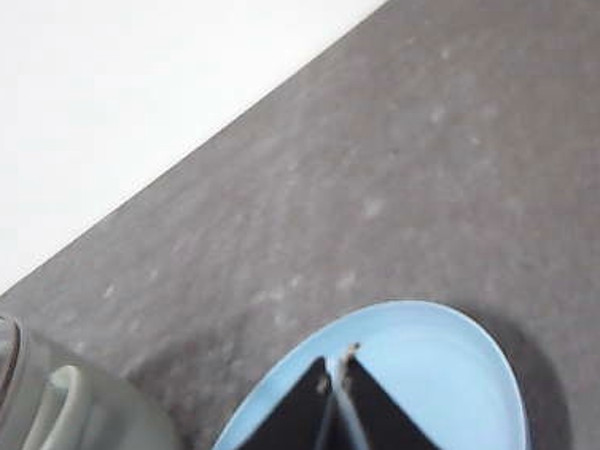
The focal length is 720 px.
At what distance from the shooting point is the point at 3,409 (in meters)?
0.341

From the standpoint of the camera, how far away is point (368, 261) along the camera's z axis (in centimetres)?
46.2

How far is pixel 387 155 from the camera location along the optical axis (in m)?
0.536

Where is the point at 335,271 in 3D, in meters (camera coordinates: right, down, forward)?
(0.024, 0.031, 0.483)

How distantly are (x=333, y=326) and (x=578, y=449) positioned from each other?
15.4 cm

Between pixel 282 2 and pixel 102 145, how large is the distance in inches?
11.44

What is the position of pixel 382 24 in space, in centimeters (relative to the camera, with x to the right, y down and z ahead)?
(8.2, -20.0, 71.5)

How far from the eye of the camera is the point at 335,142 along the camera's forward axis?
0.613 metres

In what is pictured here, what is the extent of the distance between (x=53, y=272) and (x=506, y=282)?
2.360 feet

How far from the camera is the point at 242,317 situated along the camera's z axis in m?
0.529

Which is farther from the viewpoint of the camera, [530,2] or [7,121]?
[7,121]

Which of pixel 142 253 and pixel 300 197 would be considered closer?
pixel 300 197

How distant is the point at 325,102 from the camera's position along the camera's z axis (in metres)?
0.685

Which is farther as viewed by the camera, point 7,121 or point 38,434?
point 7,121

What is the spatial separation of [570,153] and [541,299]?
0.098 metres

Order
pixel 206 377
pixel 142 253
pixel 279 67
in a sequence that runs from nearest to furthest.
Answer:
1. pixel 206 377
2. pixel 142 253
3. pixel 279 67

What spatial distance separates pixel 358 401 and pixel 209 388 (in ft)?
1.322

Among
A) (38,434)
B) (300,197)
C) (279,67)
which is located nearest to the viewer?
(38,434)

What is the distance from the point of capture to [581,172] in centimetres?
37.6

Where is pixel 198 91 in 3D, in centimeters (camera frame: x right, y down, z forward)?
(-11.7, -15.4, 83.6)

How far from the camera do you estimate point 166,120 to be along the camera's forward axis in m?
0.863

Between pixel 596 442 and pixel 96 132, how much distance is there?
2.402ft

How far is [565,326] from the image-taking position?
12.58 inches
